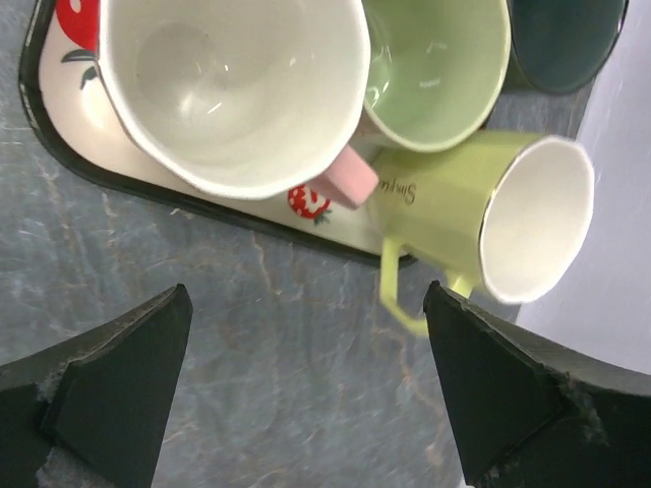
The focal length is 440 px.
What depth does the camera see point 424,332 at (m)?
Maybe 0.221 meters.
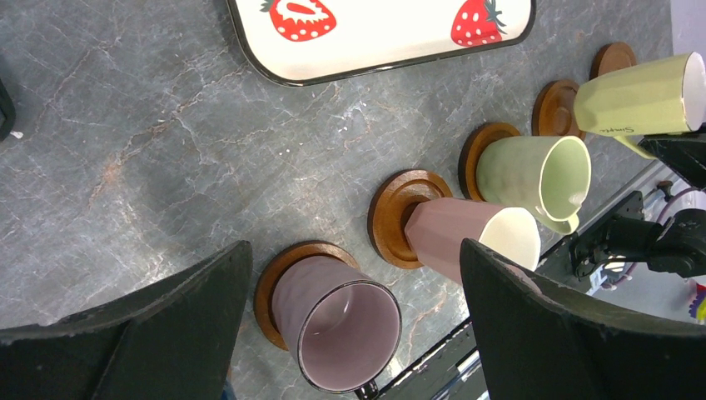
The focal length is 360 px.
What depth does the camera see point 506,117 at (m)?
Maybe 0.448 meters.
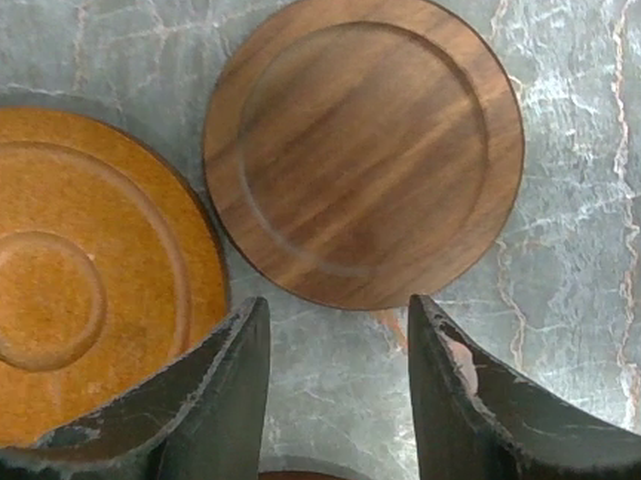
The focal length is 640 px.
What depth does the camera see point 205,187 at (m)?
Maybe 0.187 meters.
